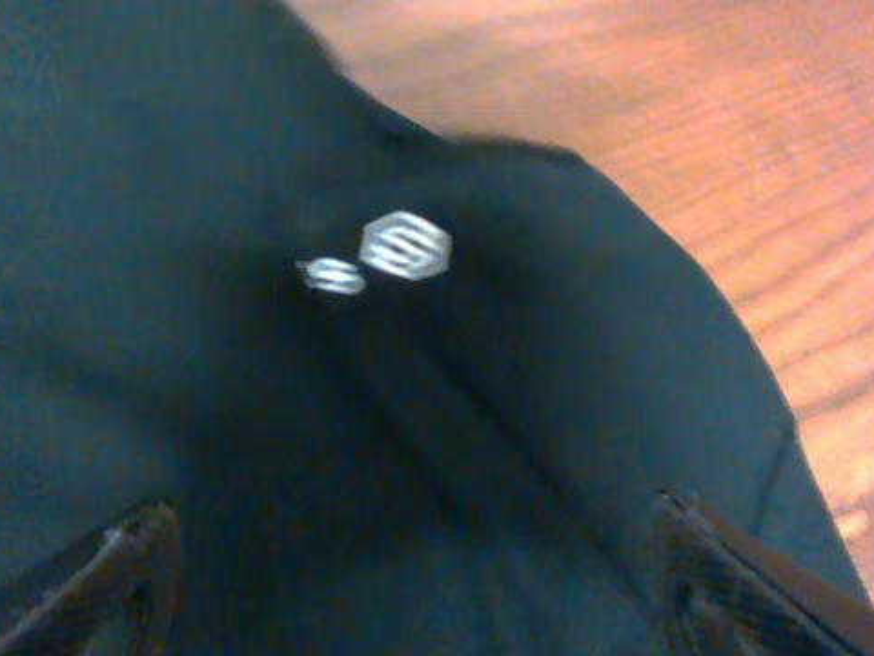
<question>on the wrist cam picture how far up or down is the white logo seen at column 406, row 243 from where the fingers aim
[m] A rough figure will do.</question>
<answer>Up: 0.02 m</answer>
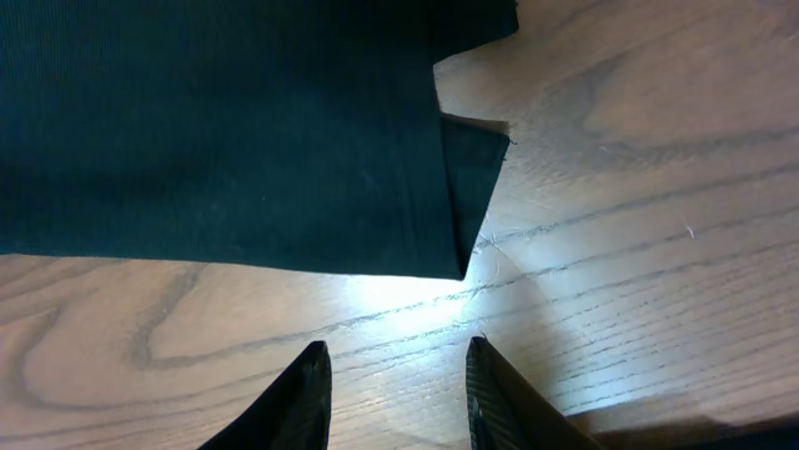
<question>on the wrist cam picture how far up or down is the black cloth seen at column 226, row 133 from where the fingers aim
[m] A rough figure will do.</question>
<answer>Up: 0.04 m</answer>
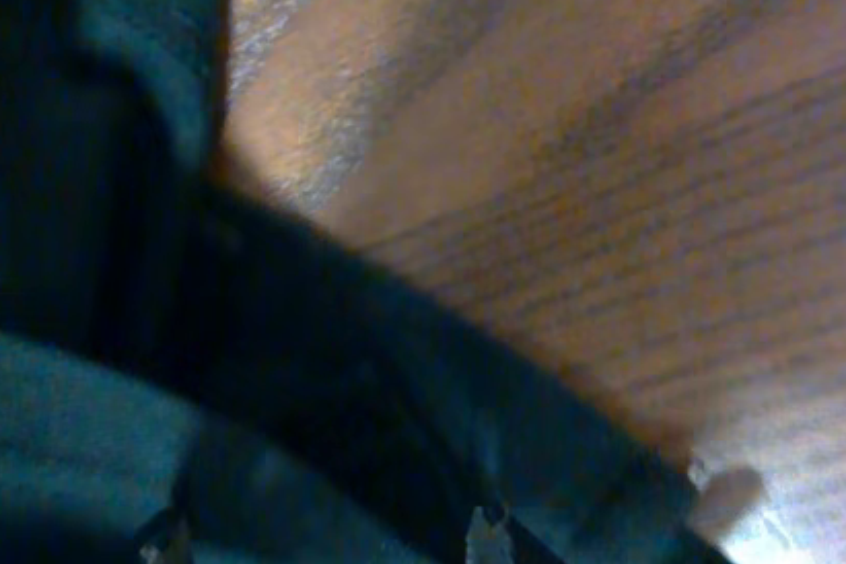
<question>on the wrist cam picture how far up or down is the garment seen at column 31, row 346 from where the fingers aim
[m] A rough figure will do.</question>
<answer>Up: 0.02 m</answer>
